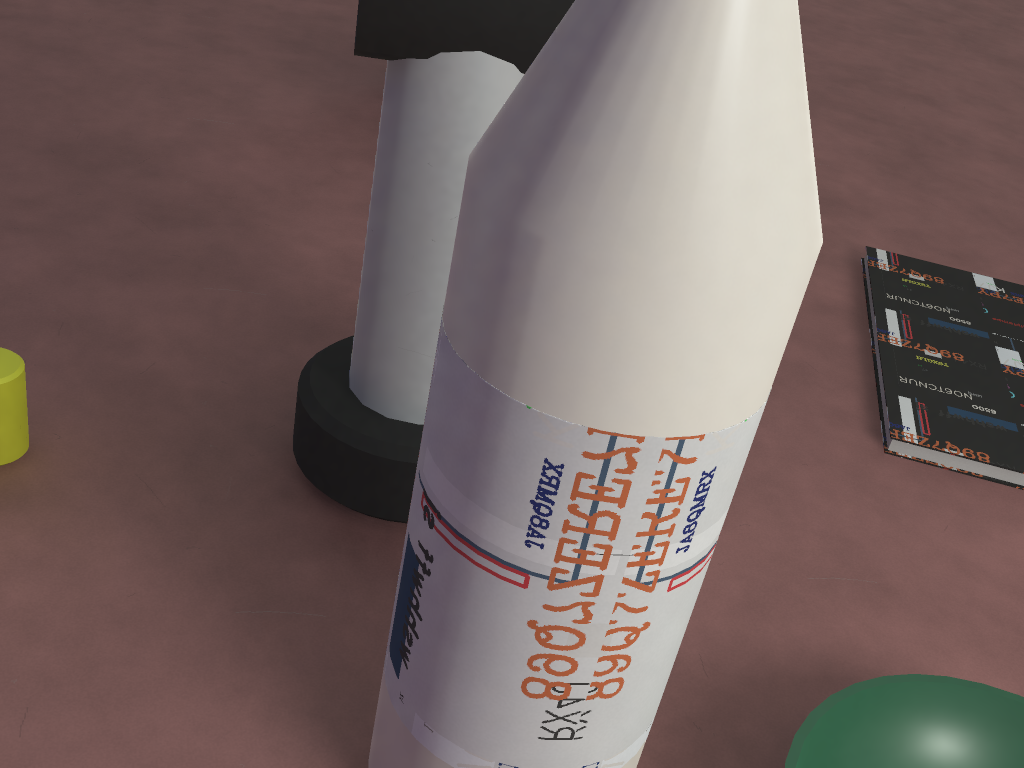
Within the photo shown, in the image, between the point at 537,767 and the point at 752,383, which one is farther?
the point at 537,767

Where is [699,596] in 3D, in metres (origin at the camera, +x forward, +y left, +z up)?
(0.423, -0.069, -0.078)

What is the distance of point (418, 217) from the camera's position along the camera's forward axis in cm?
37.9

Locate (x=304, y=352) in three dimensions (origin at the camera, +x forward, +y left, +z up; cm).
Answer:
(51.4, 9.2, 1.4)

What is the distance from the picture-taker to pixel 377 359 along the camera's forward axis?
0.413 meters

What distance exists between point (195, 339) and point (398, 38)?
8.31 inches

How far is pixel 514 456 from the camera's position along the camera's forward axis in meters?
0.240

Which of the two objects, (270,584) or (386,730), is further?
(270,584)

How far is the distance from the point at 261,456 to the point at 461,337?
22.5 cm

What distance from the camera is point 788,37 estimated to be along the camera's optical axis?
0.213 metres

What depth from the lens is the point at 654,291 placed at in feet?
0.700

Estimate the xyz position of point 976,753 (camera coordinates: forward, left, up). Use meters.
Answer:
(0.360, -0.145, -0.115)

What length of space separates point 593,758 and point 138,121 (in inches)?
21.21

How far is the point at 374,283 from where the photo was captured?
402 millimetres

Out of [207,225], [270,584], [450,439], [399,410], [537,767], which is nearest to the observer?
[450,439]

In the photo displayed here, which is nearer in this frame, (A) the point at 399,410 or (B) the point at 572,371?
(B) the point at 572,371

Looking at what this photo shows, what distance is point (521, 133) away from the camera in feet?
0.728

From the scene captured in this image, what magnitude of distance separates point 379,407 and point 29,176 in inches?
11.93

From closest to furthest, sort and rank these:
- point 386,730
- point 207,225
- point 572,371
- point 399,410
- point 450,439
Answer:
1. point 572,371
2. point 450,439
3. point 386,730
4. point 399,410
5. point 207,225

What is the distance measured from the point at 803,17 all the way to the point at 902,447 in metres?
0.849

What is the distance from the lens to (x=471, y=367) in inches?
9.48

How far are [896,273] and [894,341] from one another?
0.092 meters

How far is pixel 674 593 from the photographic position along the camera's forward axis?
265mm
